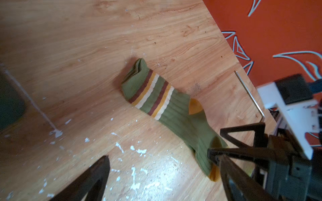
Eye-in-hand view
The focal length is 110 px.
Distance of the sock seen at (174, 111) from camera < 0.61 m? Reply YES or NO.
YES
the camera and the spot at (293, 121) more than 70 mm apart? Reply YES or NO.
YES
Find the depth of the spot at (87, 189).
approximately 6.9 cm
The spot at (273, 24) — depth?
approximately 36.9 cm
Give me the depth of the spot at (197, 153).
approximately 25.5 cm
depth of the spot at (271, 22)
approximately 36.9 cm
